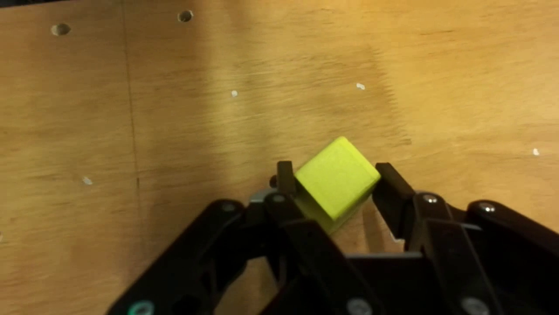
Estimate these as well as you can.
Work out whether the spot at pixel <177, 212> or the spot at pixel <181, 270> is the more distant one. That's the spot at pixel <177, 212>.
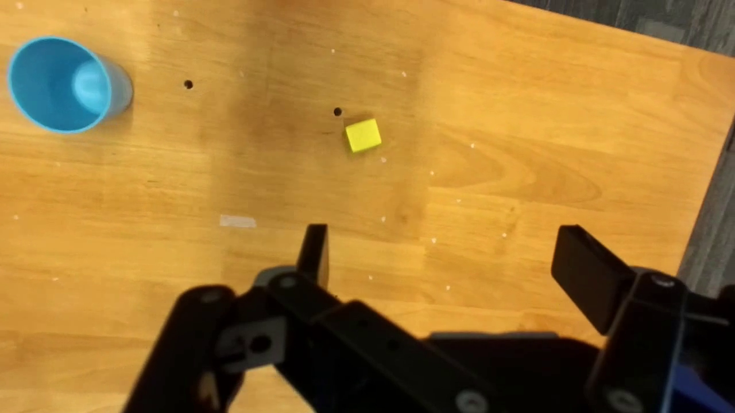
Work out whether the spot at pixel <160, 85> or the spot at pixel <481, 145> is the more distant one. That's the spot at pixel <481, 145>.
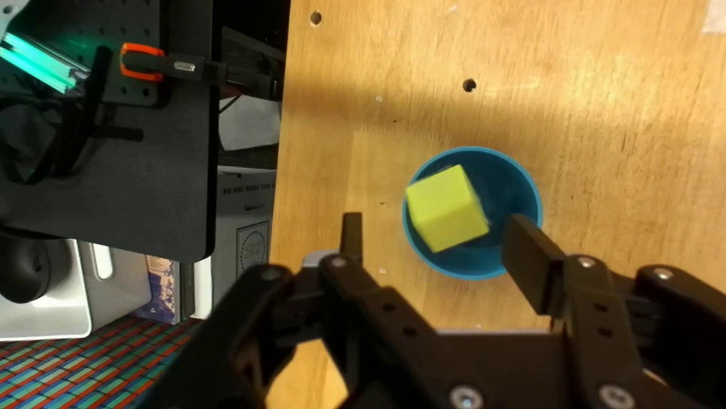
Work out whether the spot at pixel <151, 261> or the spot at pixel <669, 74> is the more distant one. That's the spot at pixel <151, 261>.
